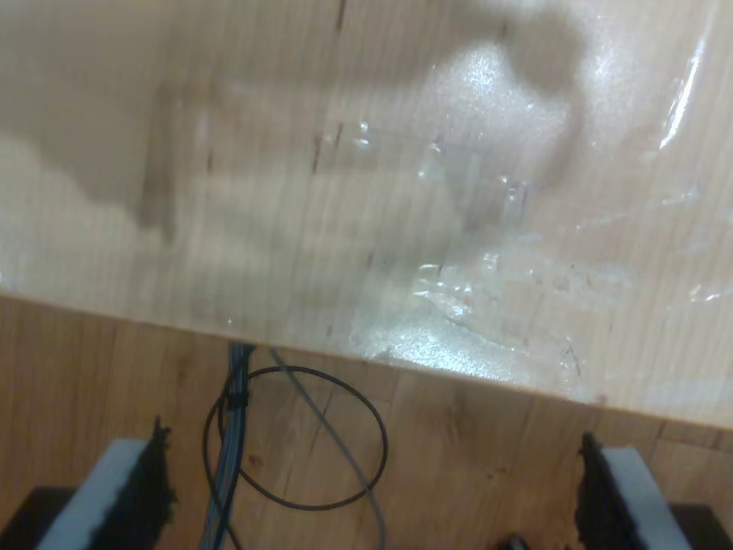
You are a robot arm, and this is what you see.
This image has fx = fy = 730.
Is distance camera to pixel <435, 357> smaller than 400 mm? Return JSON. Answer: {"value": true}
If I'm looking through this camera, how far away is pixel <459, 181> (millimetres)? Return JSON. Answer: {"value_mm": 197}
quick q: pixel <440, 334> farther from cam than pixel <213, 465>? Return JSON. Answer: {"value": false}
